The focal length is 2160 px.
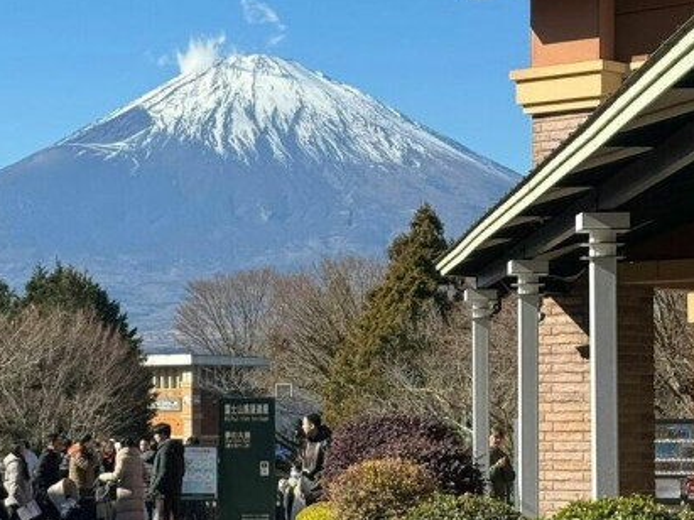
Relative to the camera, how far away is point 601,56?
2227 centimetres

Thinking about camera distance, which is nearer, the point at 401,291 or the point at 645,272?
the point at 645,272

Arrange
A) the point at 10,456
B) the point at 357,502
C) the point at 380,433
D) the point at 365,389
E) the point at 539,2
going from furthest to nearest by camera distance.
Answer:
the point at 365,389 > the point at 10,456 > the point at 539,2 > the point at 380,433 > the point at 357,502

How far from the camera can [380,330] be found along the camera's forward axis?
7678cm

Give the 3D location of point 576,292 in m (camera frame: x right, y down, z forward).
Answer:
(2.44, 0.35, 23.18)

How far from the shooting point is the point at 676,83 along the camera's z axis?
10224mm

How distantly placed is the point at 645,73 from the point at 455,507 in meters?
3.39

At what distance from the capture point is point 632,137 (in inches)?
496

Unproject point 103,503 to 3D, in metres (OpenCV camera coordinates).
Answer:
(-3.83, 3.84, 34.02)

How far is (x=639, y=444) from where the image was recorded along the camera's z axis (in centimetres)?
2362

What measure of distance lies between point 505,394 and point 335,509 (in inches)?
1699

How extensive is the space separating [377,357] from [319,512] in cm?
5571

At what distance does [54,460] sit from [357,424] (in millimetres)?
11902

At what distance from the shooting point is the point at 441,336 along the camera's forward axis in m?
70.9

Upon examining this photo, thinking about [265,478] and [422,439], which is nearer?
[422,439]

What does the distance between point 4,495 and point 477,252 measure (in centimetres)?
1289

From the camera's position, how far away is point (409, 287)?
255 feet

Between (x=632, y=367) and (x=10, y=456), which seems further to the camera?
(x=10, y=456)

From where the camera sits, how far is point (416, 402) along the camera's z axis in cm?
6584

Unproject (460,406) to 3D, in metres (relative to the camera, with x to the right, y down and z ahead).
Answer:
(3.25, 4.20, 62.60)

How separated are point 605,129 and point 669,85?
176cm

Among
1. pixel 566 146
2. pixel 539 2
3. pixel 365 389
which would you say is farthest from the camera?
pixel 365 389

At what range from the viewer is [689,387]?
45.0 m
